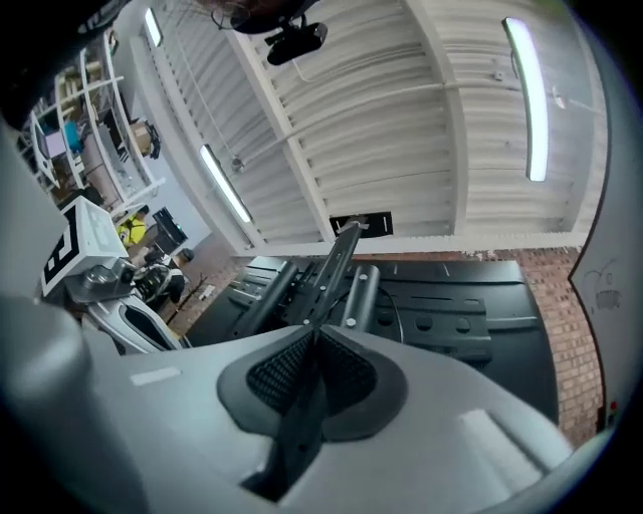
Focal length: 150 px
distance from camera to point (197, 161)?
Answer: 1.90 m
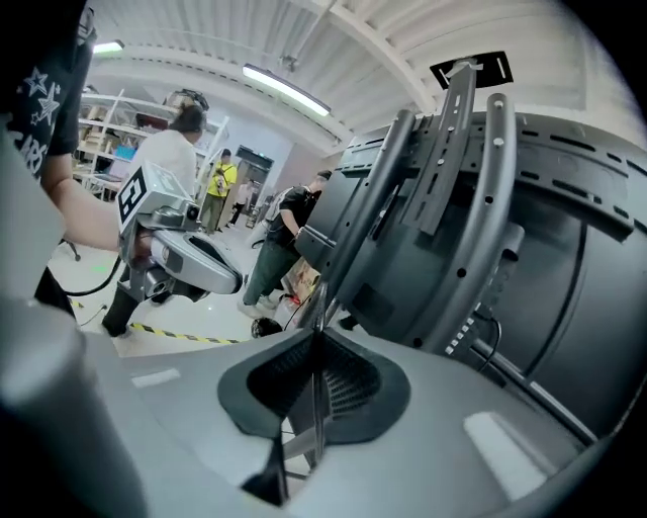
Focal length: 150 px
distance from camera to point (376, 287)?
Answer: 0.31 m
